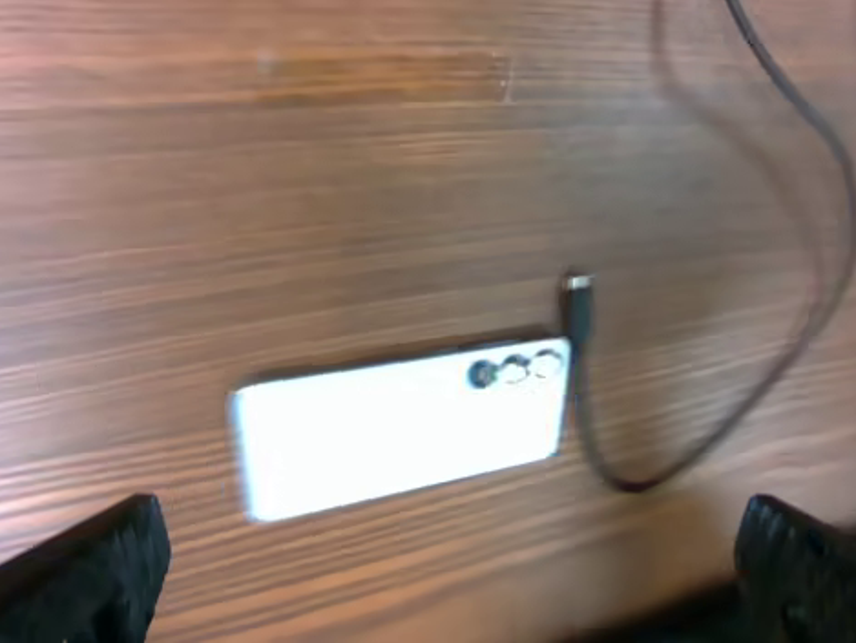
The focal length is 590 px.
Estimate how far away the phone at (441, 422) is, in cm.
27.1
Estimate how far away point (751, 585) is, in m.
0.091
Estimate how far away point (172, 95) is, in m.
0.184
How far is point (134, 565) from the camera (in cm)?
8.6
